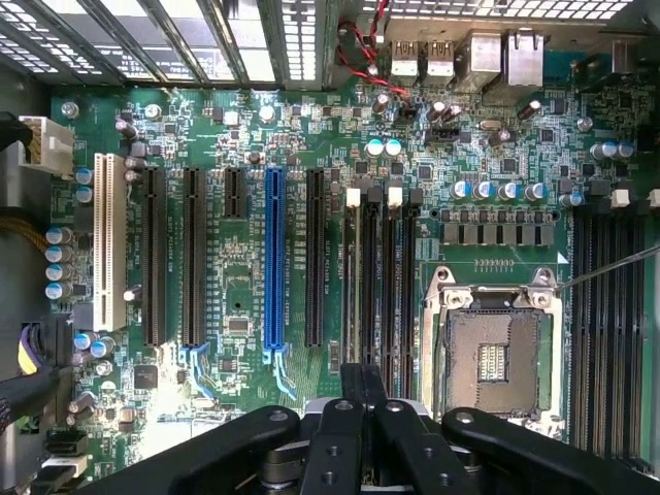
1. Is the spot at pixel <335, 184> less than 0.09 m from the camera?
No
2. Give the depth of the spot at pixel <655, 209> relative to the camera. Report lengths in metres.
0.208 m or so.
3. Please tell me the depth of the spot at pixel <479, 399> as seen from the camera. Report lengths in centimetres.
I'd say 21.5 cm.
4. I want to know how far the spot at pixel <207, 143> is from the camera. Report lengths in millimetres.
Close to 210 mm.
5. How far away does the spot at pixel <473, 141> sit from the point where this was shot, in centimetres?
The depth is 21.6 cm.
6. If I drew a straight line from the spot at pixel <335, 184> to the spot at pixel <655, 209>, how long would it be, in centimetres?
Roughly 16.7 cm.
